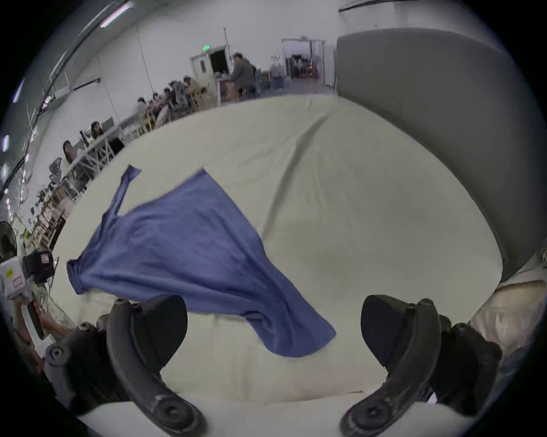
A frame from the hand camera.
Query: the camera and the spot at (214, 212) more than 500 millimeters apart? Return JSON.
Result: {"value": false}
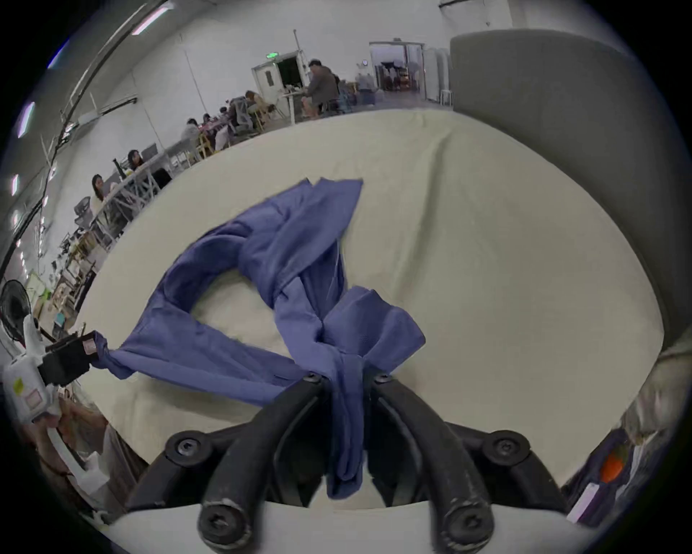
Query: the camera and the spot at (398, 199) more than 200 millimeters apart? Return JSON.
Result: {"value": true}
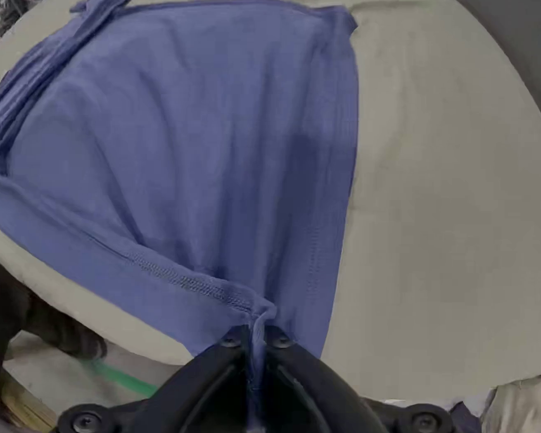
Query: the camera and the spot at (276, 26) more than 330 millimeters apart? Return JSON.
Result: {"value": false}
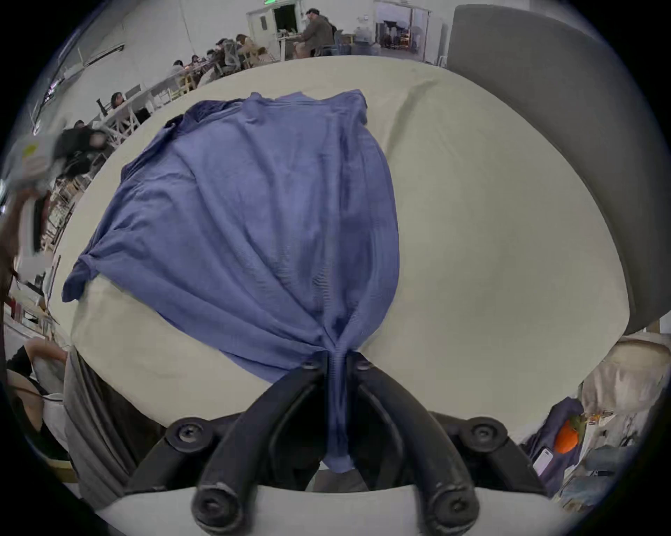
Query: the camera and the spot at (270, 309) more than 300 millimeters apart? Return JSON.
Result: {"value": false}
